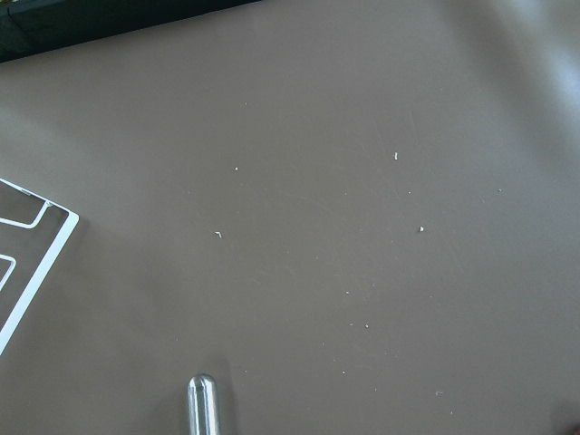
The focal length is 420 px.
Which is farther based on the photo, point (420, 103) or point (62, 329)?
point (420, 103)

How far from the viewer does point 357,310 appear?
35.2 centimetres

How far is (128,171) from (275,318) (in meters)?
0.192

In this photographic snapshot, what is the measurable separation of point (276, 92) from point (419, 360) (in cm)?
27.3

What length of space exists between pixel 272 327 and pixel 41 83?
0.331m

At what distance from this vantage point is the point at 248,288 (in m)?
0.359

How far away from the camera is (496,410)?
1.078 feet

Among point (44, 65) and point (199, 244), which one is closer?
point (199, 244)

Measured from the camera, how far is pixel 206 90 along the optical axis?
16.19 inches

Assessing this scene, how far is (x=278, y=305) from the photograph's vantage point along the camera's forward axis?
1.162ft

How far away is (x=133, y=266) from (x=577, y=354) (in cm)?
37.5

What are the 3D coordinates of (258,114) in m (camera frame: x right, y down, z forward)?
(-0.030, -0.101, 0.403)

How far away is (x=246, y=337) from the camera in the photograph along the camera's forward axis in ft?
1.141

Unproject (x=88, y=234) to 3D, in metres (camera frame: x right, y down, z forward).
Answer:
(-0.180, 0.013, 0.375)

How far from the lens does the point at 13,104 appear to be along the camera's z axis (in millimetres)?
413

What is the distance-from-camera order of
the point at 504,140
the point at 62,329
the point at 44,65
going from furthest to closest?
the point at 44,65 > the point at 504,140 > the point at 62,329

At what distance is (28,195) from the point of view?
0.384m

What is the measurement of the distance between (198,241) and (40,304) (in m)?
0.144

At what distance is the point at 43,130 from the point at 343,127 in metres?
0.288

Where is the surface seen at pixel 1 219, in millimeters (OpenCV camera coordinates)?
(-256, 0, 372)

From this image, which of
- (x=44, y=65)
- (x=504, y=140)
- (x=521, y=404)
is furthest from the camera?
(x=44, y=65)

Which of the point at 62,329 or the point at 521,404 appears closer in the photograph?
the point at 521,404

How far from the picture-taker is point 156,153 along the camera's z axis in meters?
0.395
